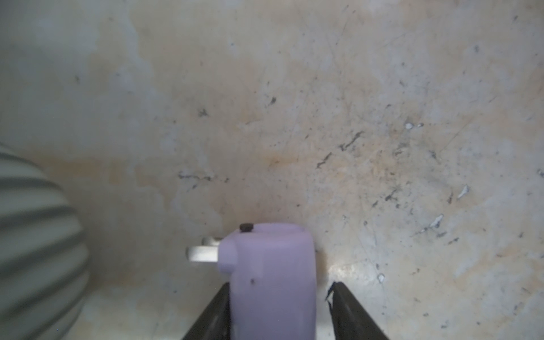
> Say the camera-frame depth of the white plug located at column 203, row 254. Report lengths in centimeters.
Roughly 9.4 cm
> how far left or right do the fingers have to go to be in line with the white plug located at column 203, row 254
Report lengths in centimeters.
3.7 cm left
